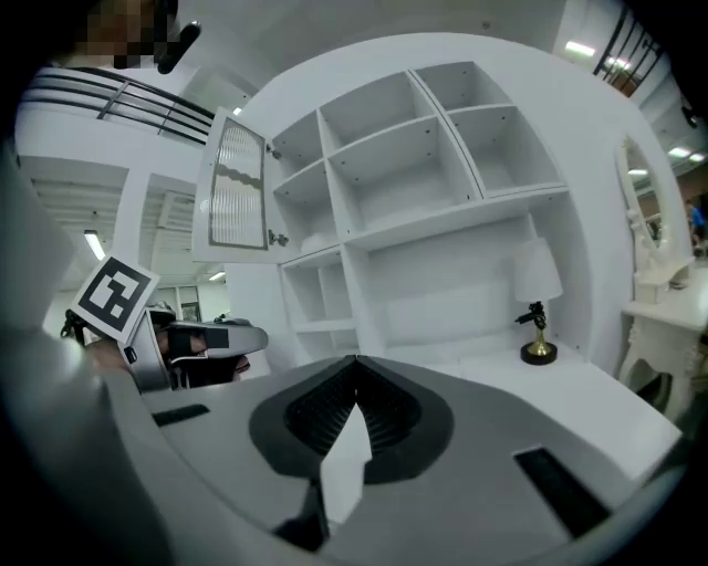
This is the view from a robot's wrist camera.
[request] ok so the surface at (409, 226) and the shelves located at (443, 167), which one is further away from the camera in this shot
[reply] The shelves located at (443, 167).
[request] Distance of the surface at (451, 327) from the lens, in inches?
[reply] Roughly 23.6in.
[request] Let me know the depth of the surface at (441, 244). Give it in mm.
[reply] Roughly 605mm.
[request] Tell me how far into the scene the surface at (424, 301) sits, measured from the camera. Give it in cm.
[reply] Roughly 63.8cm.
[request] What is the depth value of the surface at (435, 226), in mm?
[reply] Roughly 485mm.
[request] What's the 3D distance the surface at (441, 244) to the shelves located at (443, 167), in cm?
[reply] Roughly 31.2cm.
